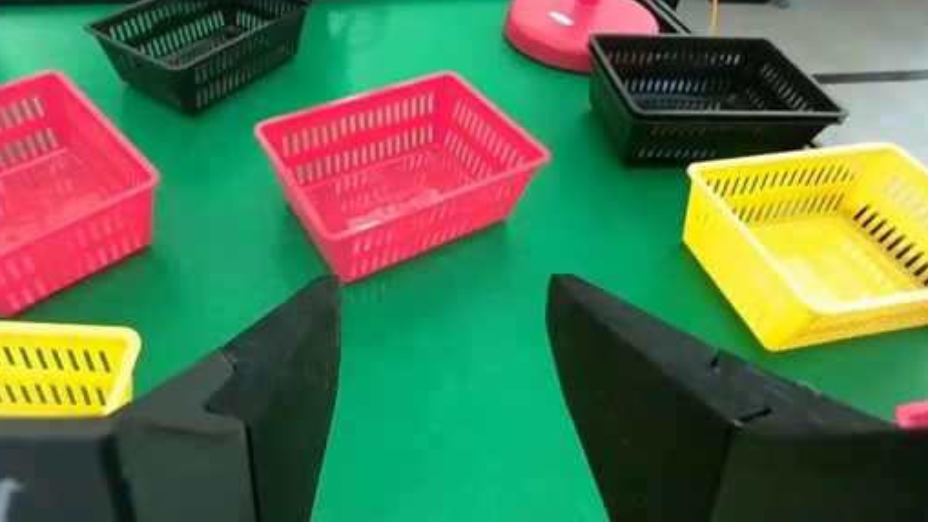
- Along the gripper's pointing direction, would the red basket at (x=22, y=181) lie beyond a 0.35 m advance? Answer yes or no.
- no
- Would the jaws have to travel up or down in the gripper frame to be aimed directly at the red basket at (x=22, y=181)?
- down
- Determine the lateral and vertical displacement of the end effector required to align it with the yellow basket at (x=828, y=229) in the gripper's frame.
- 0.285 m right, then 0.102 m down
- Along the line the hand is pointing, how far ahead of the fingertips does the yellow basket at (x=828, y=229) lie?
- 0.262 m
